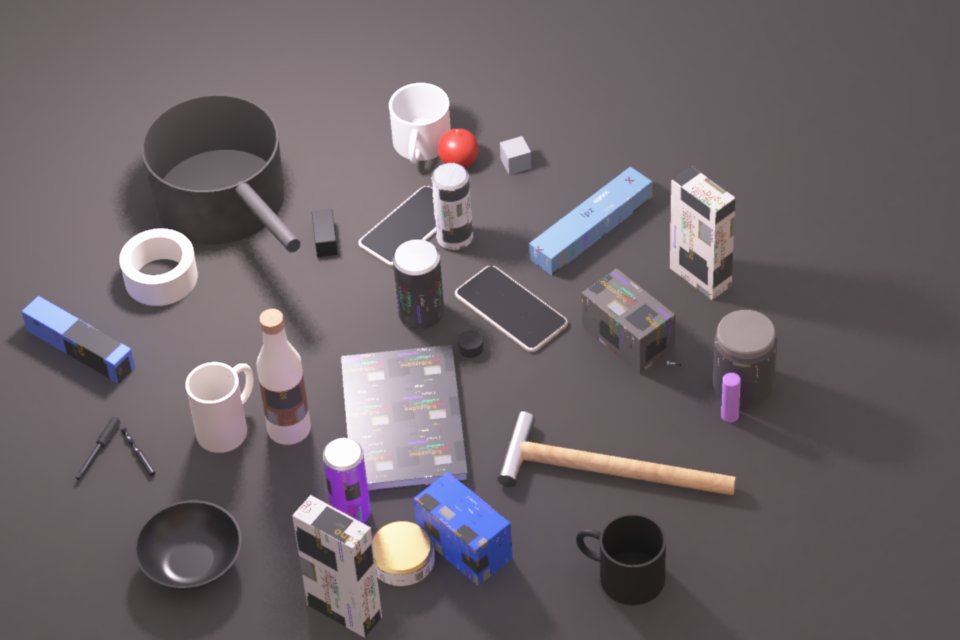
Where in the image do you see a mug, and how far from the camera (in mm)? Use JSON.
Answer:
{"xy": [419, 121], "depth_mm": 3895}

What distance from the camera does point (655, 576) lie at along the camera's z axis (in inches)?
128.91

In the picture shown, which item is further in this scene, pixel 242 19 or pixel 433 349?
pixel 242 19

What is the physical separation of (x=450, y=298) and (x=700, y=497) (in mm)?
497

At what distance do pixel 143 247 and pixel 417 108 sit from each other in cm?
48.1

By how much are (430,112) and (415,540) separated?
2.658ft

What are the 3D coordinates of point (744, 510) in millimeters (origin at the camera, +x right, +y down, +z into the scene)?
(351, 253, 3396)

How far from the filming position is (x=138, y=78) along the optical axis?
13.091 ft

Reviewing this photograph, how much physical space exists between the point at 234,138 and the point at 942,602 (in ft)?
4.22

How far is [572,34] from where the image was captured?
4.01 meters

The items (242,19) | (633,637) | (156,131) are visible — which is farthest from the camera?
(242,19)

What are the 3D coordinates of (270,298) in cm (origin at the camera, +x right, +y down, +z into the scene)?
(-30.1, -3.1, 367.9)

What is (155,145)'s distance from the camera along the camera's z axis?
12.418ft

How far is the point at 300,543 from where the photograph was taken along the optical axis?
3217 mm

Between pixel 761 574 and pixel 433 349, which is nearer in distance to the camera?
pixel 761 574

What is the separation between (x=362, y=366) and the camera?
3.56 meters

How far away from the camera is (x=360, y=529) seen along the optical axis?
124.38 inches

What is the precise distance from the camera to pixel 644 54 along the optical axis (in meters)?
3.98
